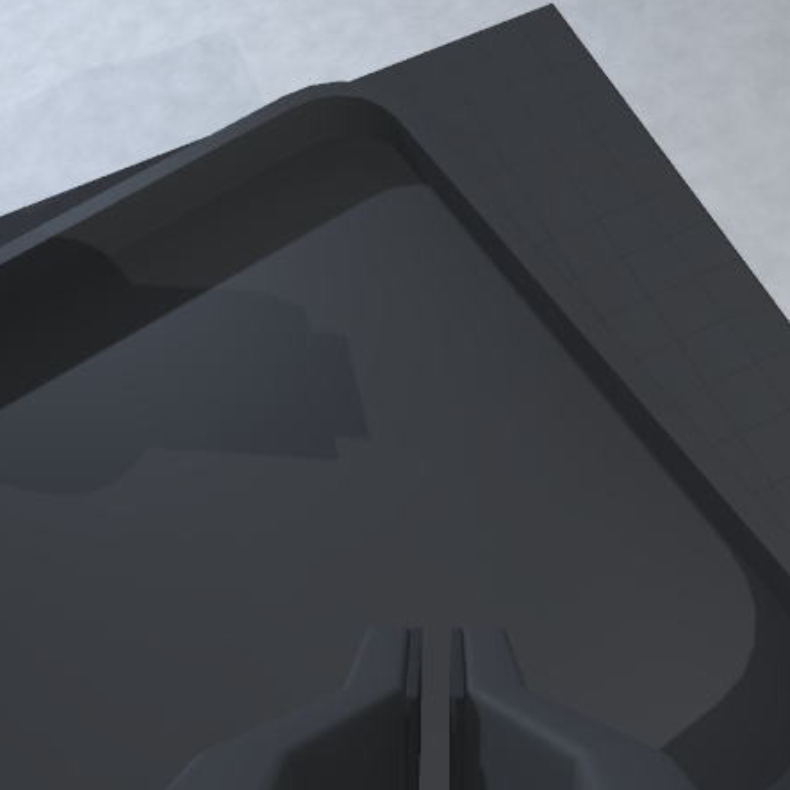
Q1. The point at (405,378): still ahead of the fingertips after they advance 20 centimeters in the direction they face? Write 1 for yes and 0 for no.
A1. 0

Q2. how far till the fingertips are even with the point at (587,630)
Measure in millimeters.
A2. 97 millimeters

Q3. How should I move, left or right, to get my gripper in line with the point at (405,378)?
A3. Left

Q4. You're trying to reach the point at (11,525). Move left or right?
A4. Left

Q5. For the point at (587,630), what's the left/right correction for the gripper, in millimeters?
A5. 44 millimeters right

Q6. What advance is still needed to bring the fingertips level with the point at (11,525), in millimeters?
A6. 136 millimeters

